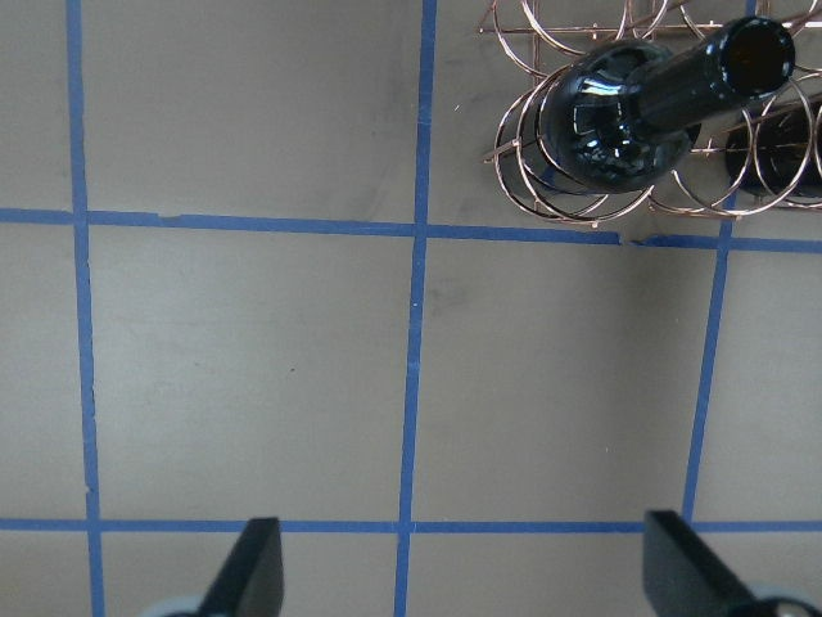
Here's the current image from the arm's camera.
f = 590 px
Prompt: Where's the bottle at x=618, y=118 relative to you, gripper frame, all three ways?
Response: 0.078 m to the right, 0.133 m up, 0.115 m forward.

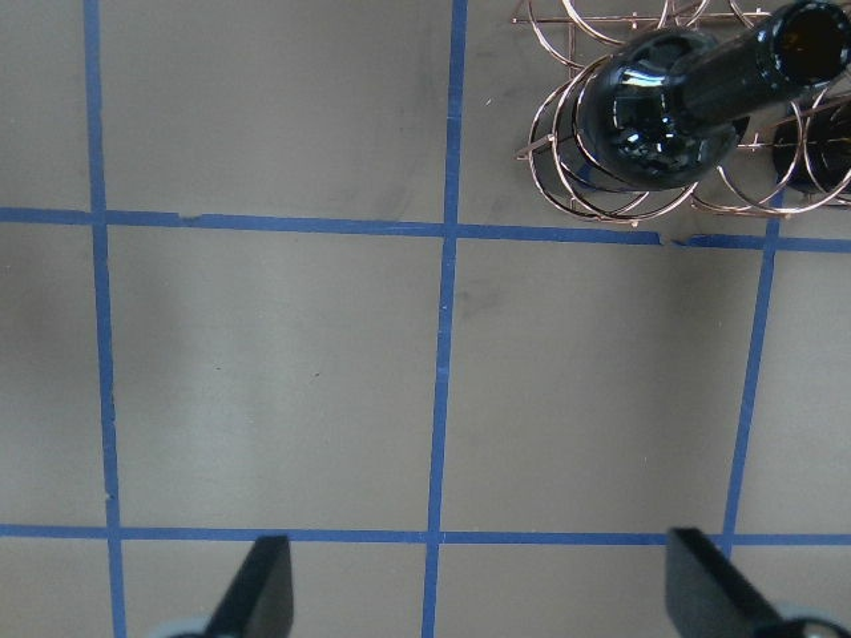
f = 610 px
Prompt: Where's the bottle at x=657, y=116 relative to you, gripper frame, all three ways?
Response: 0.084 m to the right, 0.135 m up, 0.111 m forward.

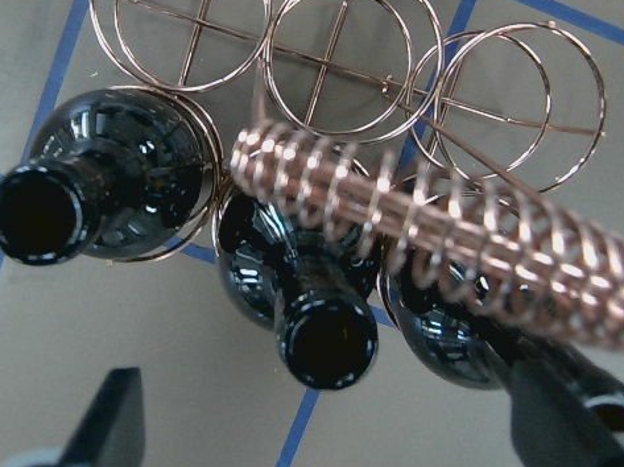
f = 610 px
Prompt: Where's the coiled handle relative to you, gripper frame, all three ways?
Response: 0.039 m to the right, 0.041 m up, 0.049 m back.

